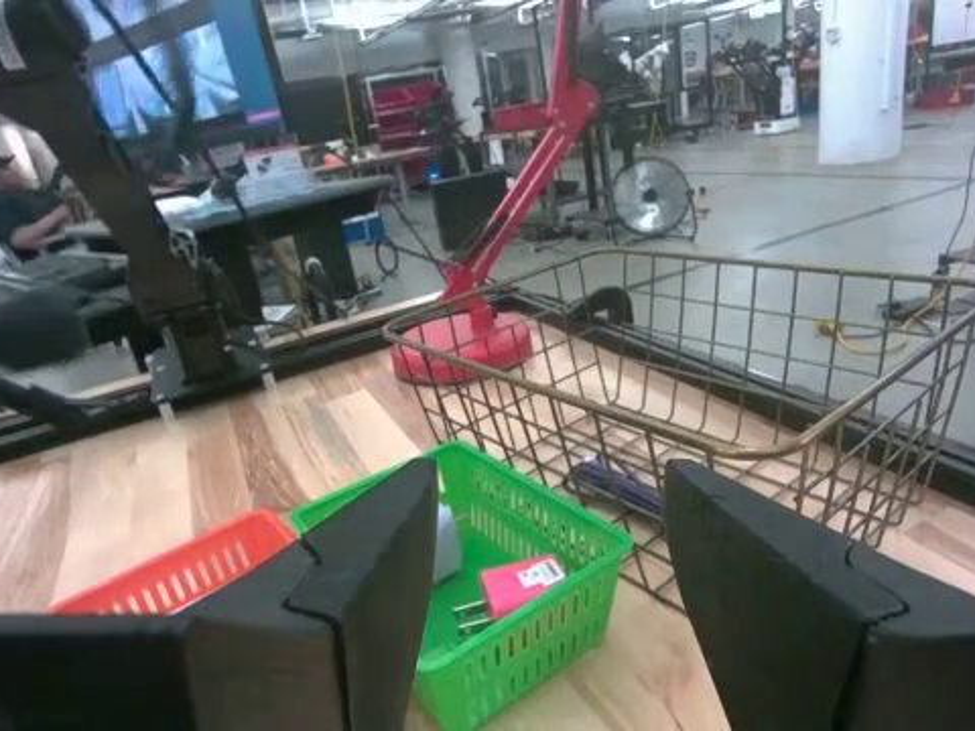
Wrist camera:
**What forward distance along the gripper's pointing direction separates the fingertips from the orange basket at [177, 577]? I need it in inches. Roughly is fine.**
7 inches

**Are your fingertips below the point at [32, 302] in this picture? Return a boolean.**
True

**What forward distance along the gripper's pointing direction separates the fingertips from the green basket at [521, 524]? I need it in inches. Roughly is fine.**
9 inches

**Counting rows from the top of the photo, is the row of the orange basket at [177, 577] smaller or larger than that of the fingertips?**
Larger

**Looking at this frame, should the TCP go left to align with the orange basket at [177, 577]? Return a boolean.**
True

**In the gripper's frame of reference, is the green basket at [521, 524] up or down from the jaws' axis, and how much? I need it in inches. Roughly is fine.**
Down by 6 inches

